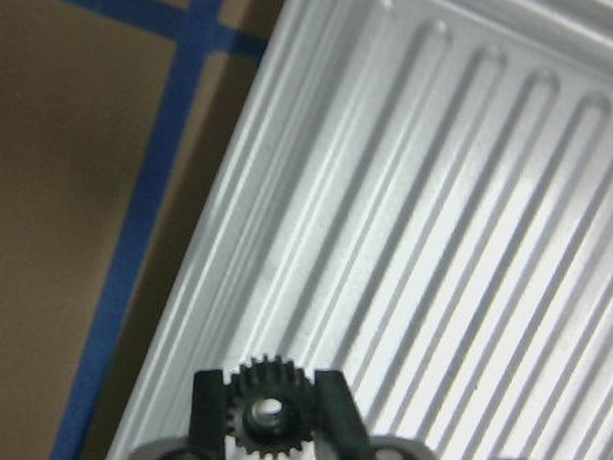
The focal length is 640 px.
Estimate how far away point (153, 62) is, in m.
0.203
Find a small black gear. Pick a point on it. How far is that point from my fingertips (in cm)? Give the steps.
Where the fingertips would meet: at (269, 411), depth ≈ 16.0 cm
Small black gear: at (271, 410), depth ≈ 14.8 cm
Forward = object depth − fingertip depth = 14.8 − 16.0 = -1.2 cm
Right of the fingertips ≈ 0.0 cm
Down from the fingertips ≈ -0.5 cm
Total distance = √(forward² + right² + down²) = √((-1.2)² + 0.0² + (-0.5)²) = 1.3 cm
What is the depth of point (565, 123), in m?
0.215
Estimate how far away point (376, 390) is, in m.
0.230
